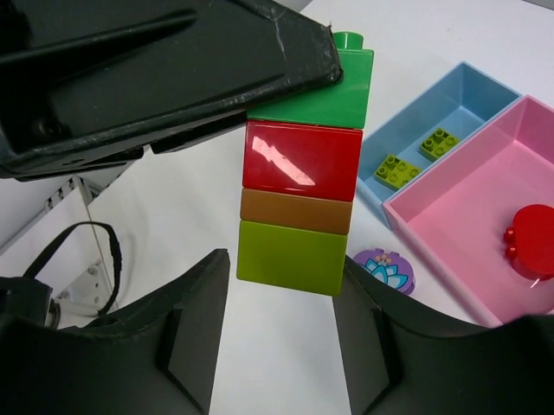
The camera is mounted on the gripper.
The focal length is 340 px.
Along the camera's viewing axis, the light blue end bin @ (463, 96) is 39.1 centimetres out.
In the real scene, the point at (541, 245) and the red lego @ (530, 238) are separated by 1.0 centimetres, point to point.
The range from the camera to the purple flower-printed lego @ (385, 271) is 34.1 centimetres.
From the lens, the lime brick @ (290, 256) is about 10.2 centimetres away.
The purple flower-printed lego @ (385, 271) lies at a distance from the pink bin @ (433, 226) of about 7.8 centimetres.
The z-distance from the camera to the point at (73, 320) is 45.0 centimetres.
